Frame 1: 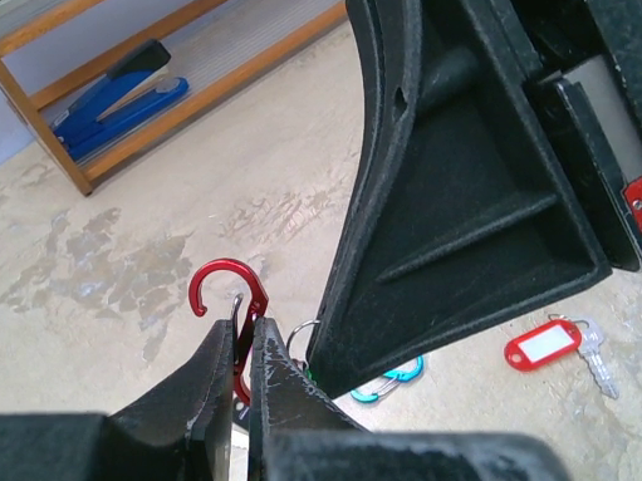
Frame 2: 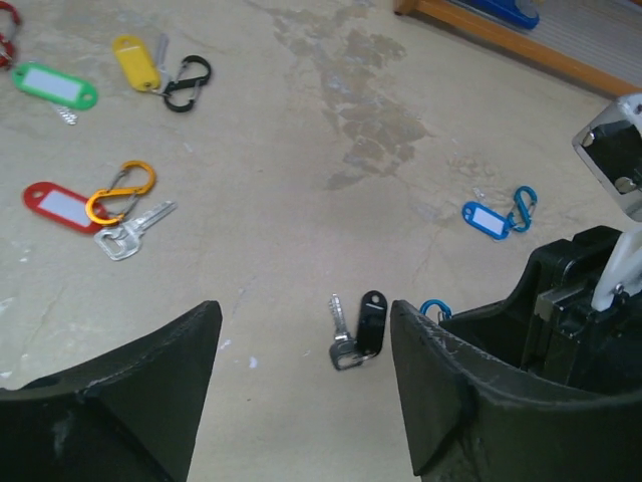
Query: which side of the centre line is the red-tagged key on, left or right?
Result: left
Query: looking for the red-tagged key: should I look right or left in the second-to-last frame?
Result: right
